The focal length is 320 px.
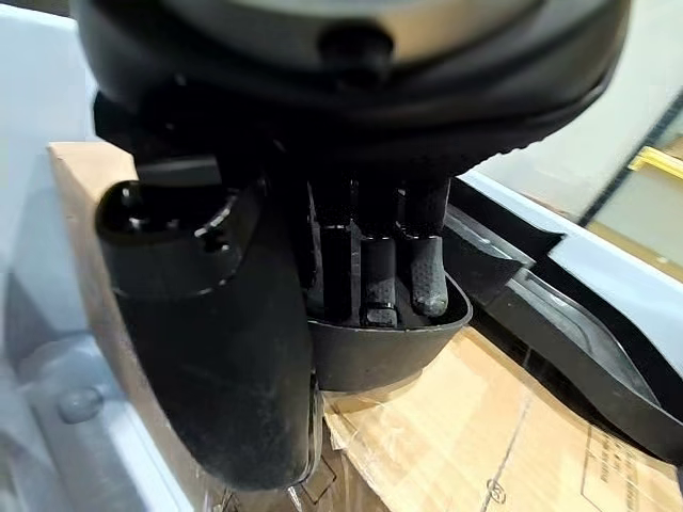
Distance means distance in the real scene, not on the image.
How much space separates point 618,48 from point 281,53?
53 mm

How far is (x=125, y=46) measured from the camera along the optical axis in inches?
1.78

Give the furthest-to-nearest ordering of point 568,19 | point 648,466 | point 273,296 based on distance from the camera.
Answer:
point 648,466
point 273,296
point 568,19

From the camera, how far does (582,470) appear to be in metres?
0.14

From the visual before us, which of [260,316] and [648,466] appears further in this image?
[648,466]

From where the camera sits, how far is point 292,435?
0.08m

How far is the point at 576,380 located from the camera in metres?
0.18

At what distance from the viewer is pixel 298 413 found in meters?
0.08

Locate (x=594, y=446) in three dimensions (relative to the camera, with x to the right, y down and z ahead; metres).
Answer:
(0.126, 0.089, 0.159)

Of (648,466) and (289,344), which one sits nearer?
(289,344)

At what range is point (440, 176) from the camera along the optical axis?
67mm

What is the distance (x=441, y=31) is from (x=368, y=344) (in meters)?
0.07

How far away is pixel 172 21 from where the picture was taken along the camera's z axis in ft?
0.14

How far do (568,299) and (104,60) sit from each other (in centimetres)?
32.6

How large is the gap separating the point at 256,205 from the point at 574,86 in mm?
55

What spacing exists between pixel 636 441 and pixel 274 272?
216 millimetres

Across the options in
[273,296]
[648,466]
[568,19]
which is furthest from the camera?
[648,466]

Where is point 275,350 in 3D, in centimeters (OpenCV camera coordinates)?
(-1.3, 1.7, 6.5)

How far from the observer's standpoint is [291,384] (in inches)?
2.81

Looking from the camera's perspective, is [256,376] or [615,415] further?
[615,415]

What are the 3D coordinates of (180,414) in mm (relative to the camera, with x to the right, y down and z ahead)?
(-33, 30, 66)

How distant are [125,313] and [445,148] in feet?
0.20

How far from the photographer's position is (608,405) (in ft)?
0.56
